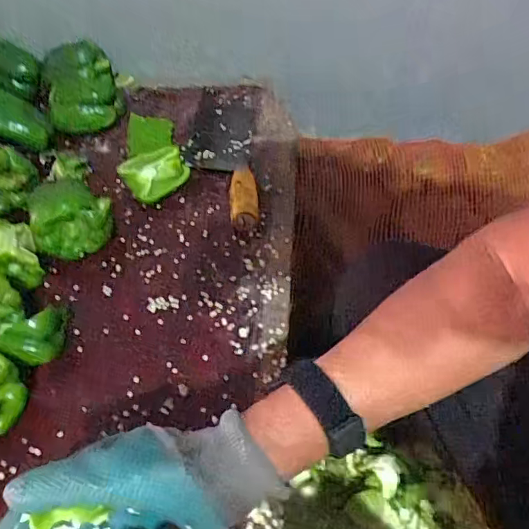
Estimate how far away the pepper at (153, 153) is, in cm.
65.7
